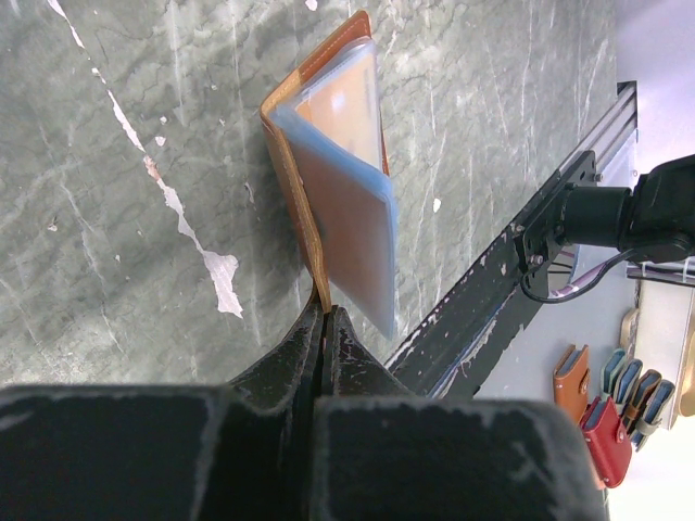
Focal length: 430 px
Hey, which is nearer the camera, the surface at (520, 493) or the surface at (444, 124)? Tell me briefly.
The surface at (520, 493) is closest.
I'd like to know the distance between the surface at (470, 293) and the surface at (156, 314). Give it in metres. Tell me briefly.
Somewhere around 0.264 meters.
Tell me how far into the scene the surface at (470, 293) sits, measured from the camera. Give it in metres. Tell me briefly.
The depth is 0.370 meters.
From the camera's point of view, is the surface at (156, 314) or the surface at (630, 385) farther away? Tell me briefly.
The surface at (630, 385), by depth.
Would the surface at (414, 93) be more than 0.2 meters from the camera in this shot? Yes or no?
yes
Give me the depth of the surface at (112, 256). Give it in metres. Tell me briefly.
That's 0.173 meters.
